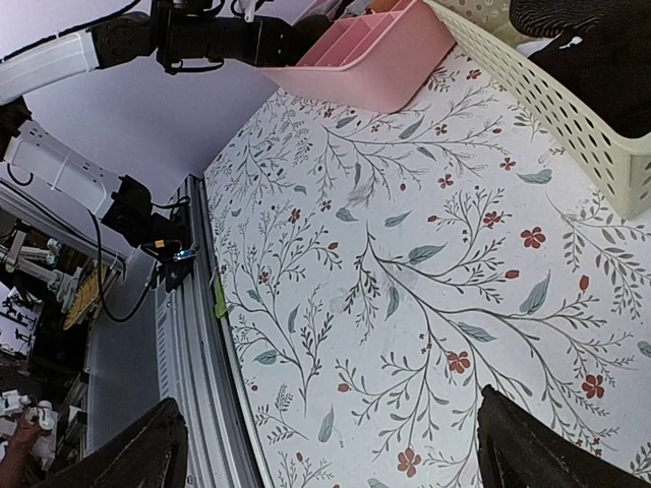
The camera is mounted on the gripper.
The depth of the spot at pixel x=596, y=129 is 13.2 centimeters.
The depth of the spot at pixel x=448, y=64 is 33.9 centimeters.
The depth of the spot at pixel x=438, y=224 is 26.1 centimeters.
The depth of the spot at pixel x=546, y=159 is 21.9 centimeters.
The depth of the spot at pixel x=122, y=336 is 59.9 centimeters.
The depth of the spot at pixel x=581, y=27 is 19.3 centimeters.
Looking through the camera, the spot at pixel x=26, y=192 is about 58.6 centimeters away.
